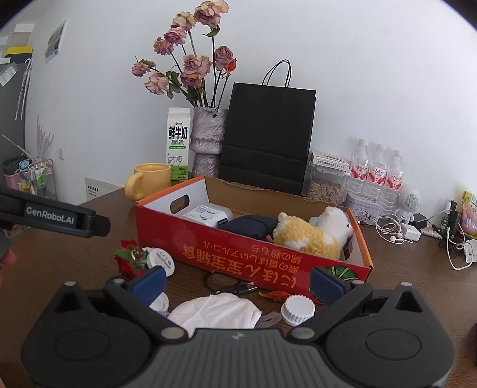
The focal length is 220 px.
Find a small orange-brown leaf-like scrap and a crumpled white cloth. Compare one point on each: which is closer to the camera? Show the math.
Small orange-brown leaf-like scrap: at (275, 295), depth: about 25.7 cm
Crumpled white cloth: at (216, 310), depth: about 21.5 cm
Comparison: 21.5 < 25.7
Closer to the camera: crumpled white cloth
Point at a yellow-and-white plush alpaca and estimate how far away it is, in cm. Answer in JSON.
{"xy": [313, 232], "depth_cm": 29.4}
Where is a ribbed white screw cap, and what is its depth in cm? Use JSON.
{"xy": [298, 309], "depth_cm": 23.0}
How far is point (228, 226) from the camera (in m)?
0.334
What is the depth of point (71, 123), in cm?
106.0
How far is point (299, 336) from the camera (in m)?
0.055
